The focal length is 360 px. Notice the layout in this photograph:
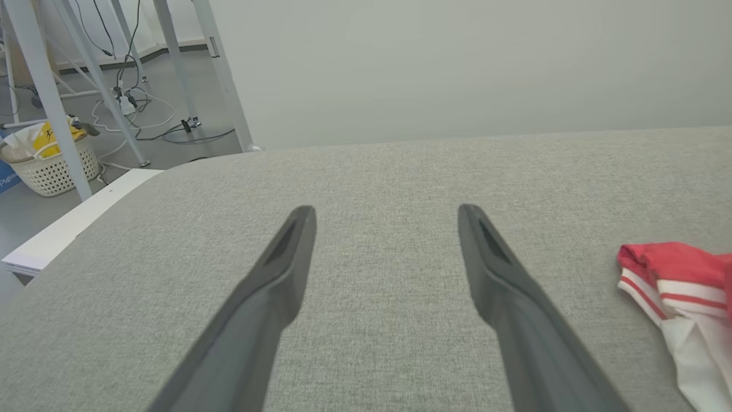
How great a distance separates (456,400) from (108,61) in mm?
2928

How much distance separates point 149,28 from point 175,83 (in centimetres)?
76.6

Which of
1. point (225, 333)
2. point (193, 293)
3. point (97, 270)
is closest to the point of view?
point (225, 333)

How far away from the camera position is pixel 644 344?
0.189m

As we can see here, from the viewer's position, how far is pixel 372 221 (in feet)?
0.975

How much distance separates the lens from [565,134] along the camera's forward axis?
0.409 meters

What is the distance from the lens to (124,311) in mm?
261

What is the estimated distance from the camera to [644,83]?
55.5 centimetres

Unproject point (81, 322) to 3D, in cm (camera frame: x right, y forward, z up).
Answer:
(-20.7, 26.0, -8.5)

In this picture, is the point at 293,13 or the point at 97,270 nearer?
the point at 97,270

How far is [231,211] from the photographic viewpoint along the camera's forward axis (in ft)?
1.125

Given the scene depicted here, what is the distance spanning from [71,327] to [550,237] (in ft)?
1.163

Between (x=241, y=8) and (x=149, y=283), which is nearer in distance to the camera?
(x=149, y=283)

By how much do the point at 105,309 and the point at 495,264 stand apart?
0.294 metres

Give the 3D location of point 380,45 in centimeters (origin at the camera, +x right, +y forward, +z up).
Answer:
(2.5, 58.2, 26.7)

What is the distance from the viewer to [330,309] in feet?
0.773

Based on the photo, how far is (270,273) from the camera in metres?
0.080

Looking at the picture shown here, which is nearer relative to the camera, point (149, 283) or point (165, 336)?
point (165, 336)

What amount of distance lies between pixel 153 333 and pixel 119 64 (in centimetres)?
274.9

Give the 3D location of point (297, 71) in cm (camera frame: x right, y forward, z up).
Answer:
(-12.2, 63.2, 24.2)

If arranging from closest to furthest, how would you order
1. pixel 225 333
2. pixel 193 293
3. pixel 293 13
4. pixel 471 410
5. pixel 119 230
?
pixel 225 333 → pixel 471 410 → pixel 193 293 → pixel 119 230 → pixel 293 13

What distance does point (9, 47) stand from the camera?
1.833m

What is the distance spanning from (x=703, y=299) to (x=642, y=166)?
185 millimetres
